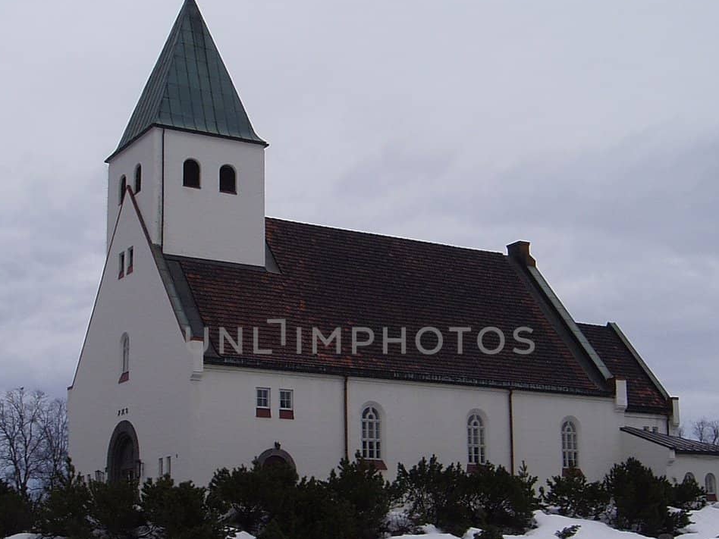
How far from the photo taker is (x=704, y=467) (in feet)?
132

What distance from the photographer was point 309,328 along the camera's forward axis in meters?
34.9

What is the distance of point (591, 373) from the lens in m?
40.8

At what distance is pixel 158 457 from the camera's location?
32.4m

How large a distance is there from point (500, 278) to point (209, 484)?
61.5 ft

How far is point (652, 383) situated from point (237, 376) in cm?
1934

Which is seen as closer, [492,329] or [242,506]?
[242,506]

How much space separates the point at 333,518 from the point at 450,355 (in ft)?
49.9

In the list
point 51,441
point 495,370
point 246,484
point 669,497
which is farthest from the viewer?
point 51,441

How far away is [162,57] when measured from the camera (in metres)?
39.0

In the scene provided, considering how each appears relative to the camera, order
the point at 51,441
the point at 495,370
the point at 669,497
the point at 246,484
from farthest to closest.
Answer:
the point at 51,441
the point at 495,370
the point at 669,497
the point at 246,484

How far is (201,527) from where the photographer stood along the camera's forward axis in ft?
67.2

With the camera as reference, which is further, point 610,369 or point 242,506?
point 610,369

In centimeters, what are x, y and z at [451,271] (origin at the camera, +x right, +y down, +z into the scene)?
(349, 6, 4189)

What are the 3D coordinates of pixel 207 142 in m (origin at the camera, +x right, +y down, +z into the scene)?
(-5.01, -4.18, 36.66)

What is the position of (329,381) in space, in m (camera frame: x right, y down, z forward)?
(-0.93, 3.46, 33.94)

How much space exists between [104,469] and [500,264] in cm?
1766

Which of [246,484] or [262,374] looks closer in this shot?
[246,484]

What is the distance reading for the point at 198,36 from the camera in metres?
39.7

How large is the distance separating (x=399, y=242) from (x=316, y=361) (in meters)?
9.30

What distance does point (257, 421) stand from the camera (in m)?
32.2

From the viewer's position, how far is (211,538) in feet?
66.8

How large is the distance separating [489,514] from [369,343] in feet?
33.1
